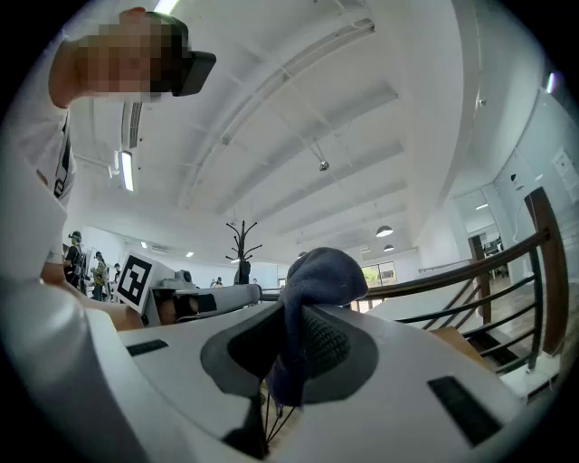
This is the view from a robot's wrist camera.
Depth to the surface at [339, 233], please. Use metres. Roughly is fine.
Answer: Around 6.8 meters.
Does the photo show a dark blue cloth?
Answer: Yes.
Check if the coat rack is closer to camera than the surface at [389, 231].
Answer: Yes.
